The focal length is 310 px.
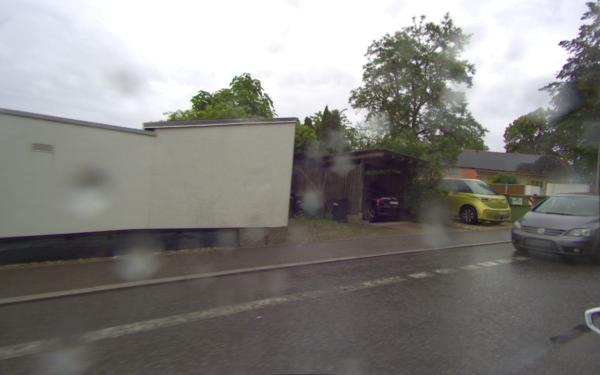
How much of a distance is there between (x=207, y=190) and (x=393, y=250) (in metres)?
4.35

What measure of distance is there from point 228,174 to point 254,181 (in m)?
0.61

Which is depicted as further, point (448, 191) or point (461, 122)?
point (461, 122)

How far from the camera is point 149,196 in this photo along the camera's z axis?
596 centimetres

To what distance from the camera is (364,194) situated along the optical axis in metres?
11.3

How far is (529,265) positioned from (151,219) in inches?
348

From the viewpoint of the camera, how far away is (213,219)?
661 centimetres

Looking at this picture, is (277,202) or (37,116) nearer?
(37,116)

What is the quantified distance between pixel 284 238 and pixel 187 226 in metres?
2.22

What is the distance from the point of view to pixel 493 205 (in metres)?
12.5

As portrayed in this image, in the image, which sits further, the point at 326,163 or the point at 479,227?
the point at 326,163

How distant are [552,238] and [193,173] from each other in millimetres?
8479

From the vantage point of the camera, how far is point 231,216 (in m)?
6.83

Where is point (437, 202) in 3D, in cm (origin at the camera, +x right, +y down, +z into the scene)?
(535, 49, 1214)

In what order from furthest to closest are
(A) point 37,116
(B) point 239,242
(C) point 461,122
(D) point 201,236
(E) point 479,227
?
(C) point 461,122
(E) point 479,227
(B) point 239,242
(D) point 201,236
(A) point 37,116

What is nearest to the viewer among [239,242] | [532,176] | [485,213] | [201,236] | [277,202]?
[201,236]

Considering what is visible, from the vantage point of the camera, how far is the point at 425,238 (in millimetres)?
8633

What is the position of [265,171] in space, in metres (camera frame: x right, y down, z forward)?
(-0.86, -0.41, 7.20)

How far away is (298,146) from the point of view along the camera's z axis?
1279 centimetres

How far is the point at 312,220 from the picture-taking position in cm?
1055

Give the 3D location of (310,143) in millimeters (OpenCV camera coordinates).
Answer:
(345, -1874, 13024)

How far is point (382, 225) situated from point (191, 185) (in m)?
6.66

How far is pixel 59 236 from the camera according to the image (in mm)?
5214
